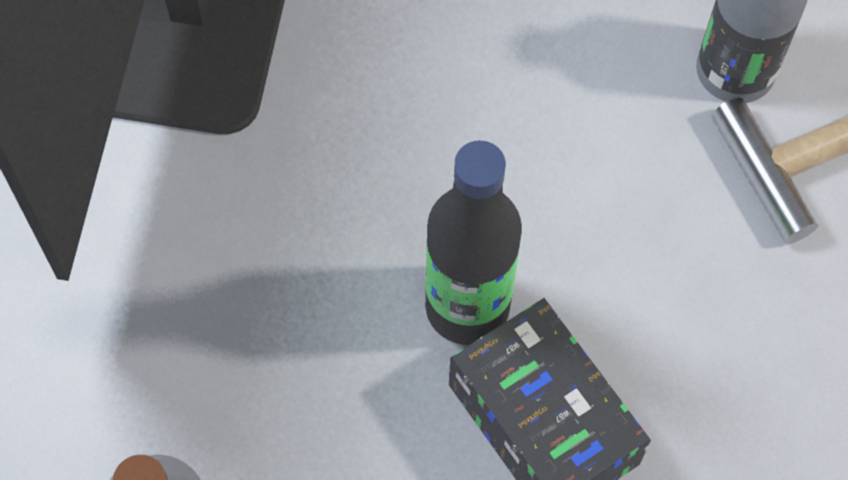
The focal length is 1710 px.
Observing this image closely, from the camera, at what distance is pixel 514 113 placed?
4.148 feet

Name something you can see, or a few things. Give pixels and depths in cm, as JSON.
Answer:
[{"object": "box", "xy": [545, 402], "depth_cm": 111.4}]

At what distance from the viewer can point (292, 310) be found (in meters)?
1.202

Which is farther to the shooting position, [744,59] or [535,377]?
[744,59]

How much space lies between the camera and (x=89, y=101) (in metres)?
1.096

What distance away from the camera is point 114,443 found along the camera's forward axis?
1.164 metres

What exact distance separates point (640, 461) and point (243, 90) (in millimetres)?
396

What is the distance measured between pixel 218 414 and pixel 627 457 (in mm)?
281

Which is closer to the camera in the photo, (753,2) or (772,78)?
(753,2)

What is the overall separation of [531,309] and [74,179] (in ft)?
1.018

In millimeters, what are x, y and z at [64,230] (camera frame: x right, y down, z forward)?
(-228, -6, 1085)

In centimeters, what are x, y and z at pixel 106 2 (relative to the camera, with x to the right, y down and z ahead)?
(-20.4, -15.3, 109.9)

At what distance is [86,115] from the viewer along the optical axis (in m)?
1.094

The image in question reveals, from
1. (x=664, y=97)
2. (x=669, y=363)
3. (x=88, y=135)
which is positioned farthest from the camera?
(x=664, y=97)

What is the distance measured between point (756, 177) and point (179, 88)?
425mm

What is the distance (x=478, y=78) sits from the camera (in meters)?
1.275

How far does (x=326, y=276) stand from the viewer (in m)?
1.212

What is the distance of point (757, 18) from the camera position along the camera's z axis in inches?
45.76
